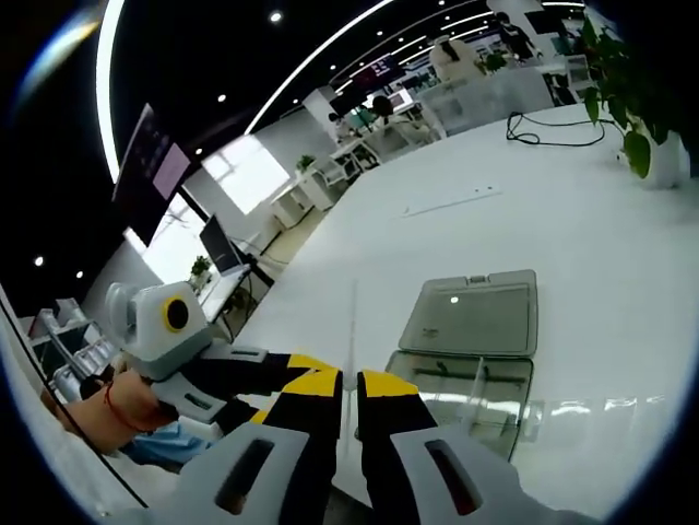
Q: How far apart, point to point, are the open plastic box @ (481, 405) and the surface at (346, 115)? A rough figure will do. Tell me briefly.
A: I'd say 4.4 m.
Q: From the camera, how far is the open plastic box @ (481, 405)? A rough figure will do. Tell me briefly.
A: I'd estimate 0.2 m.
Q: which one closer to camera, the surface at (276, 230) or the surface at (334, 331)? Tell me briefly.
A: the surface at (334, 331)
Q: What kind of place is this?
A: An open-plan office
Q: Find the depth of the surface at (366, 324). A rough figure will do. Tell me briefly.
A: Somewhere near 0.4 m.
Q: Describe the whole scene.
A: A wide-angle view looks past gripper fingers with yellow tips at an open, clear plastic box on a white table. Another gripper with a hand behind it is at the left, and a leafy plant and a black cable are at the right. Behind the table is an office with desks, monitors, several people and a black ceiling with strip lights.
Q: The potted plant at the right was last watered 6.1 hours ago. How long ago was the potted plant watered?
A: 6.1 hours ago
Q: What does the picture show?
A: Two grippers with yellow-tipped fingers are over a white table with an open clear plastic box on it, in a busy office.
